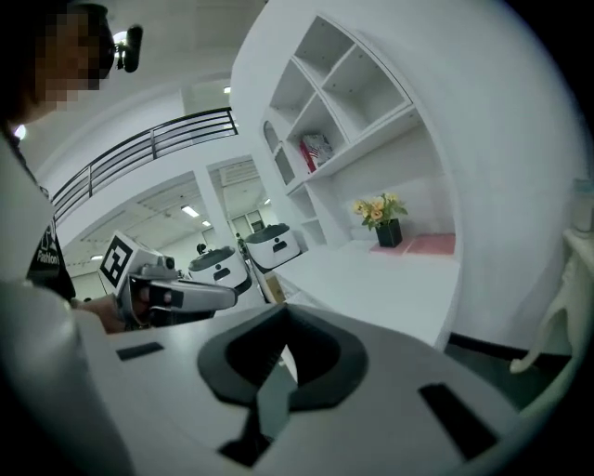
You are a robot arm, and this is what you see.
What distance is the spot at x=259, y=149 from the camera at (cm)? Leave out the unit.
178.5

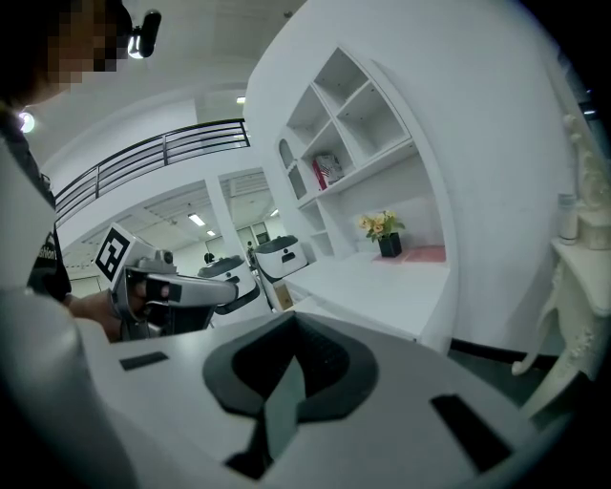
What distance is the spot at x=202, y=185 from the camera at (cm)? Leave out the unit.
207.3

